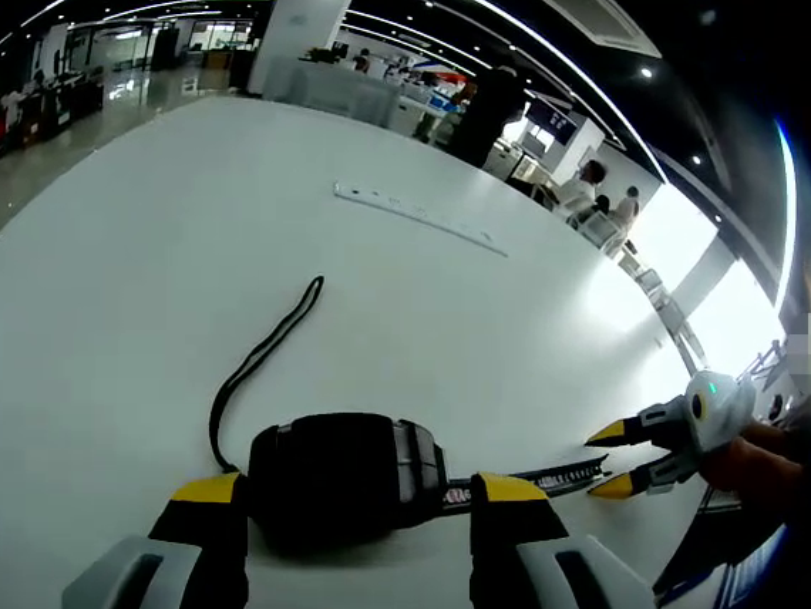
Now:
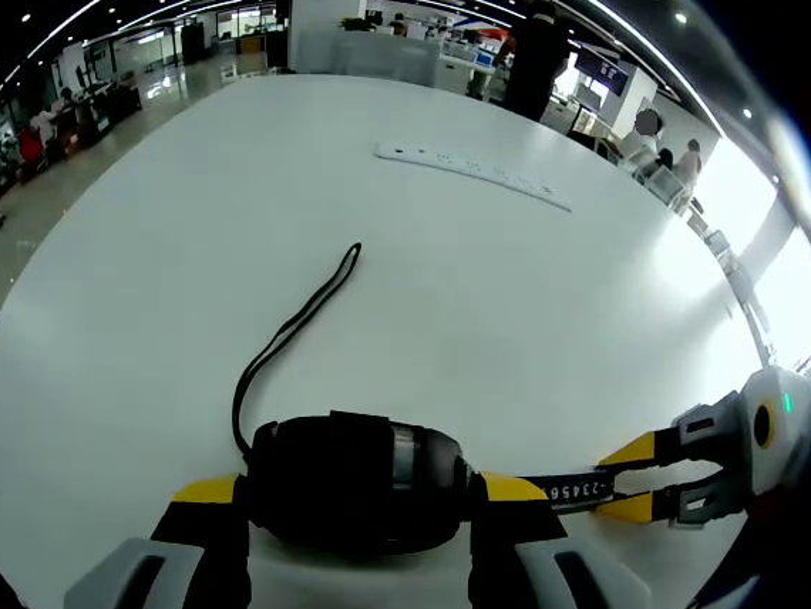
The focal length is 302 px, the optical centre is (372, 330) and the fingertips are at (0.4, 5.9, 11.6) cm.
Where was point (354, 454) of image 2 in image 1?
[356, 448]
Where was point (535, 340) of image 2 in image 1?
[478, 368]
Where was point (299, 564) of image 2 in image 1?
[289, 566]
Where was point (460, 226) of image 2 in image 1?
[409, 267]
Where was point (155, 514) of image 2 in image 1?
[140, 520]
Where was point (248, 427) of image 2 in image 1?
[224, 442]
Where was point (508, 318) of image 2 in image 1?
[453, 349]
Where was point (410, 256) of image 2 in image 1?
[366, 292]
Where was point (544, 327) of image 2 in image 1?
[485, 358]
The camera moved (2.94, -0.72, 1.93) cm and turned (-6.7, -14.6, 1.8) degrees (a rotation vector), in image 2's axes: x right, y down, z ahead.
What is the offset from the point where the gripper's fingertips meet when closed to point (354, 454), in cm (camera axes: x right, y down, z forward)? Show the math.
Same point in image 1: (356, 448)
Lens distortion: small
Without the rotation = (356, 448) rotated by (6.7, 14.6, -1.8) degrees = (436, 410)
Shift in x = 436 − 354 = 82 px
Pixels from centre = 436 − 372 = 64 px
Depth = (focal length × move right − pixels from centre × move ahead) ÷ shift = (302 × 2.94 − 64 × 1.93) ÷ 82 = (887.88 − 123.52) ÷ 82 = 764.36 ÷ 82 = 9.3 cm
Right of the camera ≈ -0.6 cm
Down from the camera ≈ 4.1 cm
Offset = (right, down, depth) − fingertips = (-0.6, 4.1, 9.3) − (0.4, 5.9, 11.6) = (-1.0, -1.8, -2.3) cm
Would closing now pinch that exact spot? maybe
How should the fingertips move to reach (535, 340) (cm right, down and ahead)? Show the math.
Same point in image 1: (478, 368)
Lens distortion: too large to triangulate
Depth ≈ 21.2 cm
Right of the camera ≈ 12.8 cm
Down from the camera ≈ 0.8 cm
Offset = (right, down, depth) − fingertips = (12.8, 0.8, 21.2) − (0.4, 5.9, 11.6) = (12.4, -5.1, 9.6) cm
Would closing now pinch that exact spot? no
